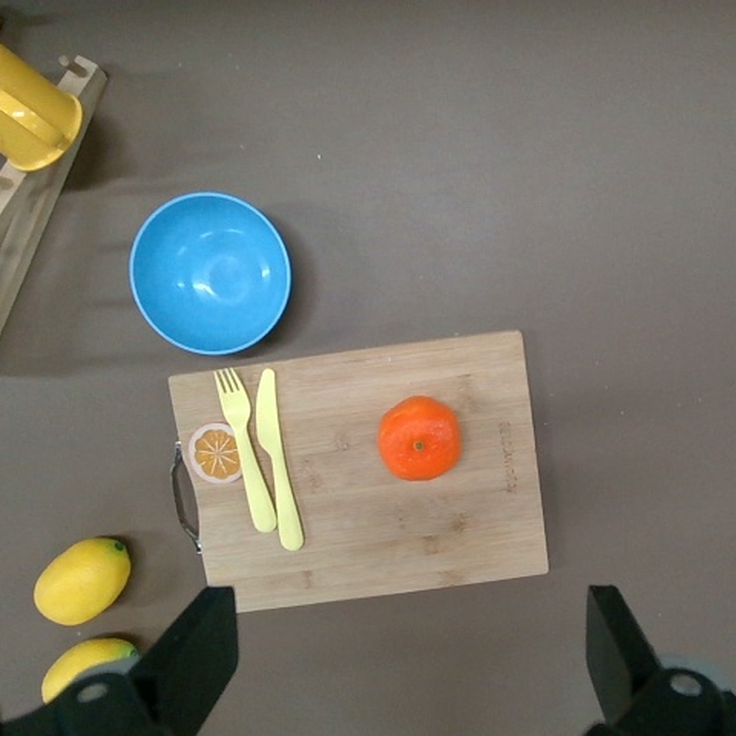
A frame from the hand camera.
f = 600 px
For the orange near <420, 445> and the wooden cutting board near <387, 535>, the object farther from the fingertips of the gripper is the wooden cutting board.
Since the wooden cutting board near <387, 535> won't move, the blue bowl near <209, 261> must go to the right in the image to meet it.
The blue bowl near <209, 261> is the target; the vertical direction the wooden cutting board near <387, 535> needs to travel in the image is up.
